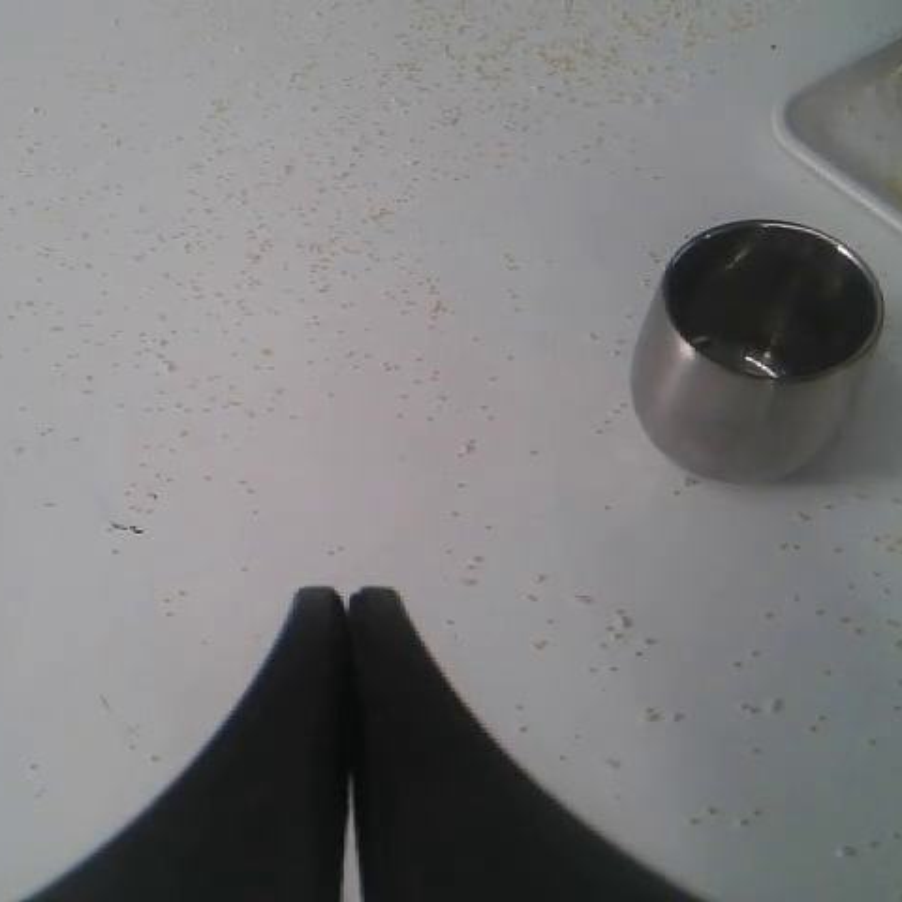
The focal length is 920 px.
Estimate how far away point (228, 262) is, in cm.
44.3
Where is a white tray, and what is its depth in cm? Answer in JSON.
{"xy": [857, 126], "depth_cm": 42.8}
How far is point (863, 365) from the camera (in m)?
0.287
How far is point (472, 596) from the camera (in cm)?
33.7
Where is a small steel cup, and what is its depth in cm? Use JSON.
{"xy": [762, 327], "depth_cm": 34.1}
